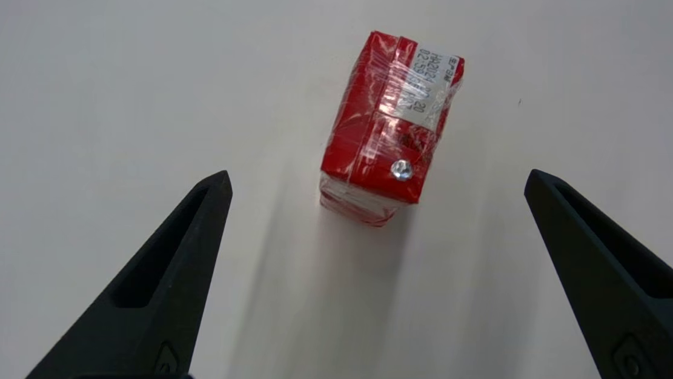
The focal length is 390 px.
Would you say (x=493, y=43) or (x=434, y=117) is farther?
(x=493, y=43)

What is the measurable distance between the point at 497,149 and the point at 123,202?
0.189 meters

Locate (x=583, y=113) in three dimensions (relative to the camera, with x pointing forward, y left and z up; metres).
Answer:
(0.202, -0.131, 0.041)

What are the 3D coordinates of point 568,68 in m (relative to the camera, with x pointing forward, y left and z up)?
(0.206, -0.126, 0.066)

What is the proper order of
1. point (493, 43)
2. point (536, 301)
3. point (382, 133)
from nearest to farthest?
point (382, 133) → point (536, 301) → point (493, 43)

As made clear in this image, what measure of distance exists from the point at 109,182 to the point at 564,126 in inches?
9.19

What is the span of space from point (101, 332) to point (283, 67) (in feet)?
0.542

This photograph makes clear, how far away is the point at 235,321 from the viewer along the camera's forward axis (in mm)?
184

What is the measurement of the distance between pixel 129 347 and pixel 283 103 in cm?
15.6

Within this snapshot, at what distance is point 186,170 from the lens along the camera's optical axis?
0.198 m

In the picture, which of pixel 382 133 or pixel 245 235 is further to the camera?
pixel 245 235

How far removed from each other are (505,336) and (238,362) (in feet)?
0.417

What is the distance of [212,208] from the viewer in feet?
0.342

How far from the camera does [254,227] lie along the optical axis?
19.2 centimetres

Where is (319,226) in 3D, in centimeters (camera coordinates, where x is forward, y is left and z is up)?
(19.2, 0.8, -1.8)

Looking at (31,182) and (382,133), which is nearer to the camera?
(382,133)

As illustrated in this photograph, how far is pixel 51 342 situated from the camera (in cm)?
18.3

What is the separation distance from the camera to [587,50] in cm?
20.8

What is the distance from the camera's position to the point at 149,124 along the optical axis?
20.2 cm

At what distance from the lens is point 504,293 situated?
0.608 feet

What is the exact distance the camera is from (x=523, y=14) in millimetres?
212

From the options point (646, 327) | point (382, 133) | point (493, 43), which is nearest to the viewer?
point (646, 327)
